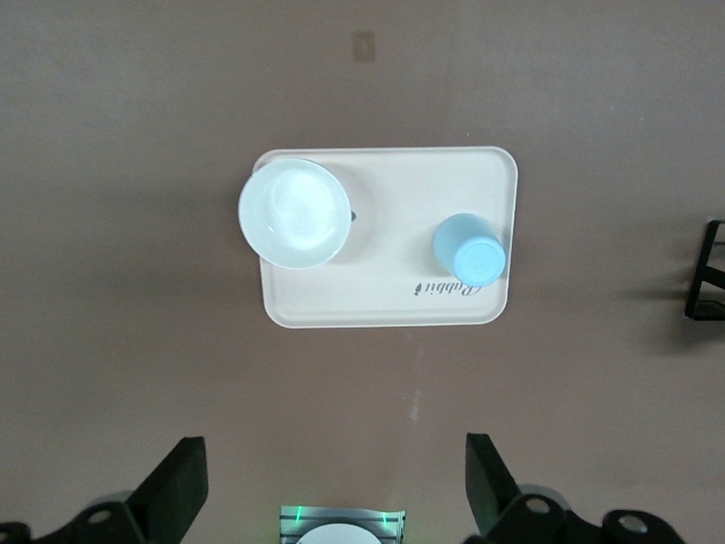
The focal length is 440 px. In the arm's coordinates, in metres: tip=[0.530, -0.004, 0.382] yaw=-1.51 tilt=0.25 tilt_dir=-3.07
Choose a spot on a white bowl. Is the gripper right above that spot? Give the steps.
White bowl: at (296, 214)
Where the gripper would land: (356, 223)
Error right in the picture ≈ -0.068 m
Error up in the picture ≈ 0.015 m
Picture right, in the arm's axes = (cos(yaw), sin(yaw)) = (cos(-1.51), sin(-1.51)) = (0.061, -0.998)
Picture up, in the arm's axes = (-sin(yaw), cos(yaw)) = (0.998, 0.061)
Move = error right × picture right + error up × picture up = -0.068 × (0.061, -0.998) + 0.015 × (0.998, 0.061) = (0.011, 0.069) m
Target = tip + move = (0.530, -0.004) + (0.011, 0.069) = (0.541, 0.065) m
Distance to move = √(0.011² + 0.069²) = 0.070 m
Lined up (within 0.02 m)? 0.070 ≥ 0.02, so no
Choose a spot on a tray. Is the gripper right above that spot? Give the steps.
Tray: at (386, 280)
Where the gripper would land: (356, 223)
Error right in the picture ≈ 0.037 m
Error up in the picture ≈ -0.072 m
Picture right, in the arm's axes = (cos(yaw), sin(yaw)) = (cos(-1.51), sin(-1.51)) = (0.061, -0.998)
Picture up, in the arm's axes = (-sin(yaw), cos(yaw)) = (0.998, 0.061)
Move = error right × picture right + error up × picture up = 0.037 × (0.061, -0.998) + (-0.072) × (0.998, 0.061) = (-0.070, -0.041) m
Target = tip + move = (0.530, -0.004) + (-0.070, -0.041) = (0.460, -0.045) m
Distance to move = √((-0.070)² + (-0.041)²) = 0.081 m
Lined up (within 0.02 m)? 0.081 ≥ 0.02, so no
